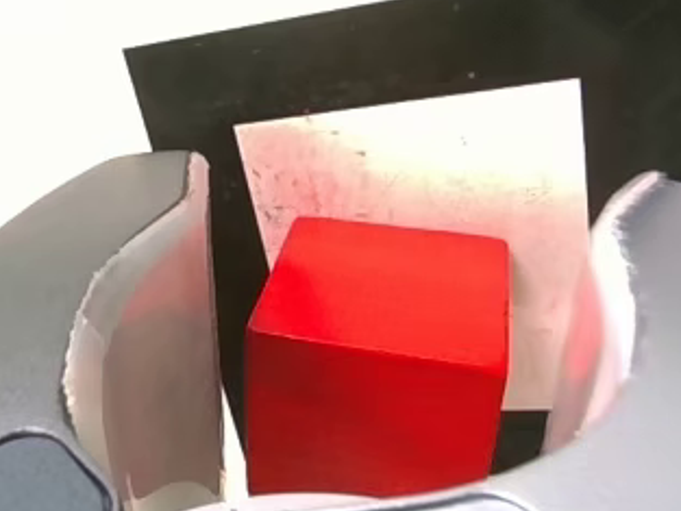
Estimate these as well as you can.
[request] Let me know the depth of the surface at (444, 444). Answer in cm.
[reply] It's 14.0 centimeters away.
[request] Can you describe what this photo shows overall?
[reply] A red cube sits between the two grey jaws of a gripper, seen from a camera mounted on it. Beneath and behind the cube is a pale, scuffed square bordered by a wide black band, with a bright white area beyond it. Red from the cube is reflected on the pale square and on the inner faces of the jaws.
[request] I'm checking: the surface at (53, 22) further than 40 centimeters from the camera? Write 1 for yes and 0 for no.
[reply] 0
[request] distance camera the red cube at pixel (381, 357)
Answer in cm.
[reply] Around 13.4 centimeters.
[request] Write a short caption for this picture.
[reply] Red cube between gripper jaws
